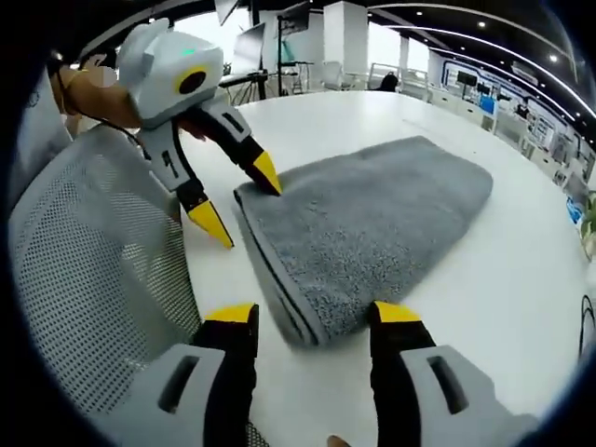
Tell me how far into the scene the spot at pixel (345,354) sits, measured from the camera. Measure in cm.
10.6 centimetres

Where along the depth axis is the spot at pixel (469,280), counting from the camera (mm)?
132 millimetres

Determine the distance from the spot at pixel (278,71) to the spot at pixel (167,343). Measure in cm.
216.1 centimetres

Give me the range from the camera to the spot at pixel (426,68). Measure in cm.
388.8 centimetres

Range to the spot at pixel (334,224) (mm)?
168 millimetres

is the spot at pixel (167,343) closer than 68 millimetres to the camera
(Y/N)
N

